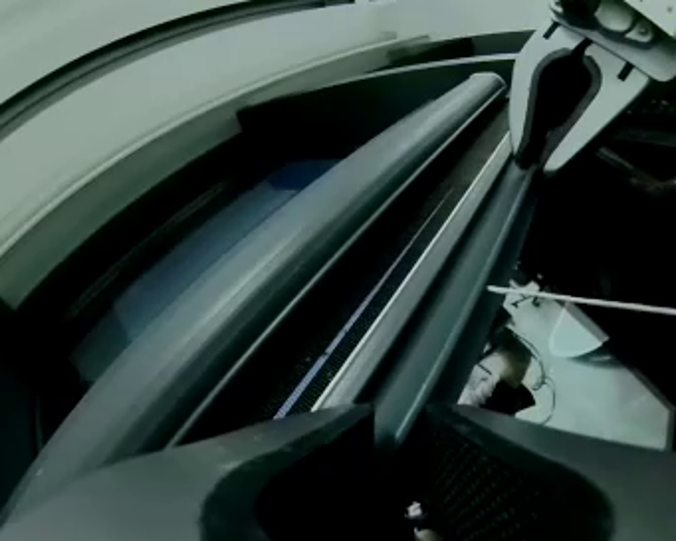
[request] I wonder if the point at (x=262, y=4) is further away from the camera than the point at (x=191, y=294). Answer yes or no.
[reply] Yes
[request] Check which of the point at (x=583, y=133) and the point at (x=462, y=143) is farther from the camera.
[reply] point at (x=462, y=143)
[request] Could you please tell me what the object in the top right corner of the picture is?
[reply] It looks like a pale robotic gripper with two curved fingers.
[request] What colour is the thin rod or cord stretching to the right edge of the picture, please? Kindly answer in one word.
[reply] White
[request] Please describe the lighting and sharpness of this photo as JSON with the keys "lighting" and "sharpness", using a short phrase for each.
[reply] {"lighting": "dim, with deep shadows", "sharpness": "somewhat soft"}
